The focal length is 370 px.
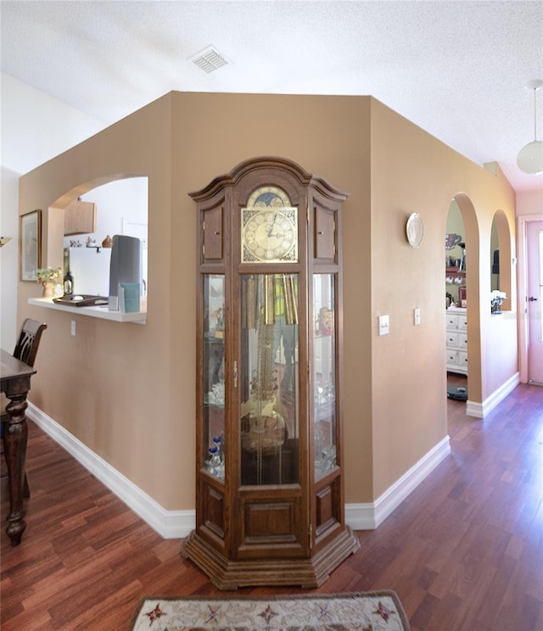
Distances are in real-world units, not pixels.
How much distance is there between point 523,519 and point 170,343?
7.68ft

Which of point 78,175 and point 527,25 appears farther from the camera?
point 78,175

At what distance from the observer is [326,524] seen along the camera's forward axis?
1.89 metres

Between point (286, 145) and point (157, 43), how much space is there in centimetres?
158

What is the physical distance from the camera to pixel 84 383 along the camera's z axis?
9.39 feet

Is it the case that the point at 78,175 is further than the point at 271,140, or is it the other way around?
the point at 78,175

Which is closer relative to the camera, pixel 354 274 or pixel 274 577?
pixel 274 577

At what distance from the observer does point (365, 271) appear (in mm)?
2082

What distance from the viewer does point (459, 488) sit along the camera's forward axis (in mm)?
2555

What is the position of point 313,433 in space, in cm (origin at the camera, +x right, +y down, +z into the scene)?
(20, 57, 178)

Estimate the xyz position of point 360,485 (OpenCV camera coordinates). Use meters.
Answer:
(0.51, 0.98, 2.13)

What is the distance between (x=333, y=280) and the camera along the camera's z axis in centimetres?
188

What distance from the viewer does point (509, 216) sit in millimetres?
4652

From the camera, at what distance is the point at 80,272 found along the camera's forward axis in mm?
4215

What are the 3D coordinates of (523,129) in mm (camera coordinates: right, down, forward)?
(2344, -1729, 3439)

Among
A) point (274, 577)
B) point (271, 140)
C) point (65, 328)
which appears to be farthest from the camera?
point (65, 328)

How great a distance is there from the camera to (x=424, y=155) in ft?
8.59

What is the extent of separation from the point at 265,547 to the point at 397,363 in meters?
1.30

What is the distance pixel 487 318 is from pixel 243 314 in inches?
129

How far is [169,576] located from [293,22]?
10.6 feet

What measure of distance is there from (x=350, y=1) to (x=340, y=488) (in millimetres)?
2755

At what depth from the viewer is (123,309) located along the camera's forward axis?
7.16 feet

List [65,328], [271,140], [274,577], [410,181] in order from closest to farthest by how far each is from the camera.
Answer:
[274,577] → [271,140] → [410,181] → [65,328]
